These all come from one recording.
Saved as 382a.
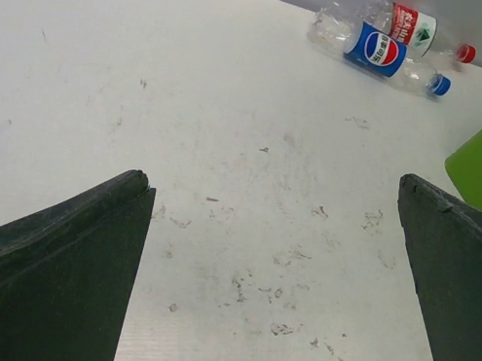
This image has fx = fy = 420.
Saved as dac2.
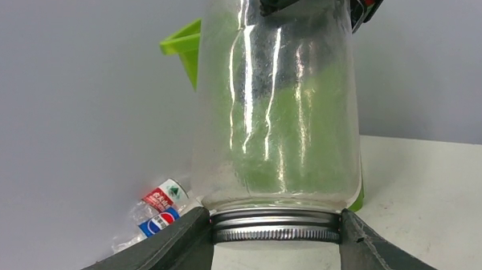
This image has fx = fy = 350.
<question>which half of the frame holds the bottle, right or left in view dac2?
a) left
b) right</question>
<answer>a</answer>
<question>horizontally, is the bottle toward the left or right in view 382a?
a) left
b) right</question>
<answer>b</answer>
